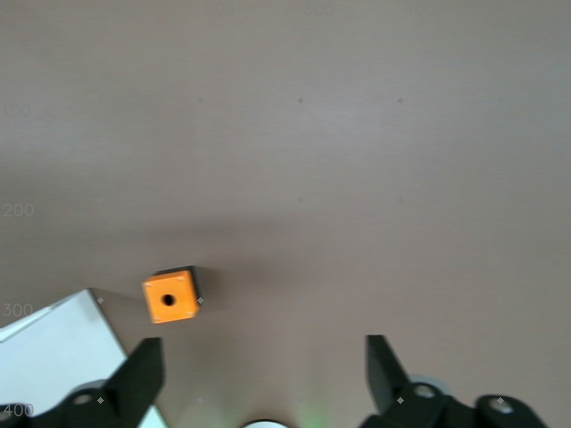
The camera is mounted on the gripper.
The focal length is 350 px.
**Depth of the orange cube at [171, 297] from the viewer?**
about 60.5 centimeters

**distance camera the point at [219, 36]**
about 58.2 centimeters

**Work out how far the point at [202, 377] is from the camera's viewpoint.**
about 68.8 centimeters

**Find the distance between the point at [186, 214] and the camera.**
about 63.4 centimeters

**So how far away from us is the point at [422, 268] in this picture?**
about 64.5 centimeters

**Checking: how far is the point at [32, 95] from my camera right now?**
about 60.2 centimeters

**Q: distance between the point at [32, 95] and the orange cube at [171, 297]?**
about 43.2 centimeters

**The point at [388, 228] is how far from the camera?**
about 63.3 centimeters

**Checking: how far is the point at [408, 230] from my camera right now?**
about 63.3 centimeters

